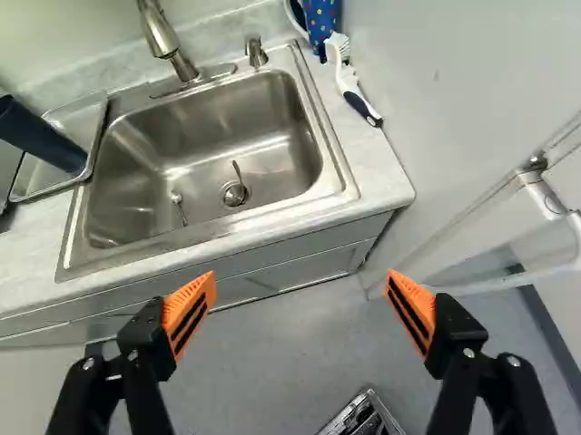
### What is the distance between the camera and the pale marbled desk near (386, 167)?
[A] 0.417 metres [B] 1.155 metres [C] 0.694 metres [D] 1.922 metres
A

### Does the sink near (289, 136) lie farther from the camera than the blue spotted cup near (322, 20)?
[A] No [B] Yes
B

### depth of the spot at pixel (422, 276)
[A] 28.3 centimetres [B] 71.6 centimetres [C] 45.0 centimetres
C

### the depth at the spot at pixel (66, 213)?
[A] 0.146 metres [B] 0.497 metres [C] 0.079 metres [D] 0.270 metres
B

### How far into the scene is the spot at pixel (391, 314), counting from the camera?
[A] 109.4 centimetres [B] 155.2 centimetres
A

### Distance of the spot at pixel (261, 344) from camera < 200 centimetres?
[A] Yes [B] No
A

